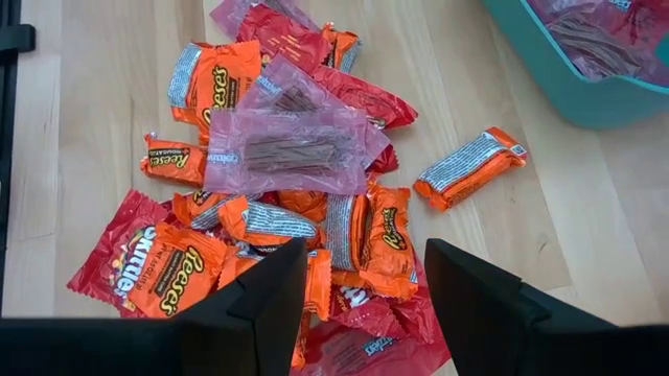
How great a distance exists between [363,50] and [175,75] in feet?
0.512

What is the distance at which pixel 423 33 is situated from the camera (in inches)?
10.81

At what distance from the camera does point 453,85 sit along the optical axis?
0.859 ft

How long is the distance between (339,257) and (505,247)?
0.377 ft

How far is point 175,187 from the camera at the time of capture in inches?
10.55

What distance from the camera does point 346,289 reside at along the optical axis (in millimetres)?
218

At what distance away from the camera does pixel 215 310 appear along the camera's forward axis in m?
0.060

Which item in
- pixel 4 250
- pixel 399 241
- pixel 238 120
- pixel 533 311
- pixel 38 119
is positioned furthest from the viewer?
pixel 38 119

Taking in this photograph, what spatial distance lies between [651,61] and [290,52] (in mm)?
260

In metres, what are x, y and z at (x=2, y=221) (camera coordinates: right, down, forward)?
(-0.276, 0.025, 0.277)

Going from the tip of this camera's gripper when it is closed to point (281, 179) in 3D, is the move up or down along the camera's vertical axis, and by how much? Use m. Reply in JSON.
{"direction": "up", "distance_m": 0.027}

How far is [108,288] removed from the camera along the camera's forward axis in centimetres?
23.8

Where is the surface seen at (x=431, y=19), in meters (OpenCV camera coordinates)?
(0.078, -0.141, 0.277)

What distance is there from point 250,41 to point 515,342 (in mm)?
275

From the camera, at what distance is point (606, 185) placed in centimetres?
23.3

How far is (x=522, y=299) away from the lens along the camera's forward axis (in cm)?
6.6

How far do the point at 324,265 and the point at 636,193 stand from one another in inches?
8.57

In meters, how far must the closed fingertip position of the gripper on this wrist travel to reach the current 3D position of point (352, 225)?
0.111

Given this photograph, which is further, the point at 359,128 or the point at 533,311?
the point at 359,128

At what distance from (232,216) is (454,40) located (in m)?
0.219

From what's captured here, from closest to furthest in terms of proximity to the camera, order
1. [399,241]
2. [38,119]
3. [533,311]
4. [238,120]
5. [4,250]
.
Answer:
[533,311] < [399,241] < [238,120] < [4,250] < [38,119]

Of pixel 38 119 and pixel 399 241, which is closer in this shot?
pixel 399 241

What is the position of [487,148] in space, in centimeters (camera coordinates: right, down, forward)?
(10.3, -2.9, 23.1)

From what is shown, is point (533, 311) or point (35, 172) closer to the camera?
point (533, 311)

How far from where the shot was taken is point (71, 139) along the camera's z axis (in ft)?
0.955

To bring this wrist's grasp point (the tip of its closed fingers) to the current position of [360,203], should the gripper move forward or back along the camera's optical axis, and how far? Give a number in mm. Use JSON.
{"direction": "forward", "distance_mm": 115}

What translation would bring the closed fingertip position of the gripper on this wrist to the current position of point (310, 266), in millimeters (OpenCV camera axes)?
(-27, 29, 102)
